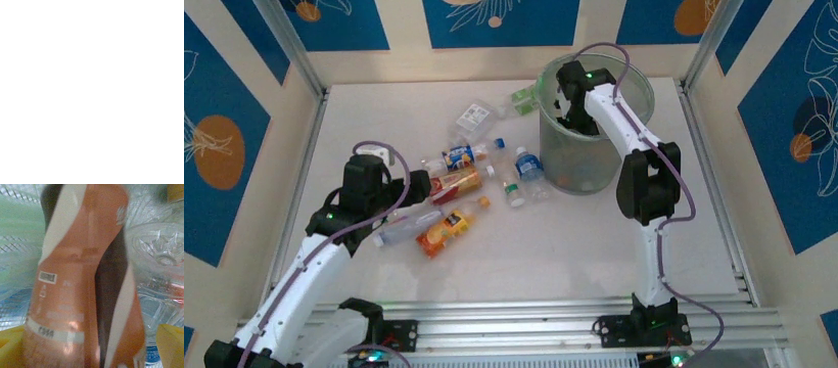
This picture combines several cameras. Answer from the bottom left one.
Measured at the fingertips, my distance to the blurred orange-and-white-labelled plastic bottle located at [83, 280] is 5 cm.
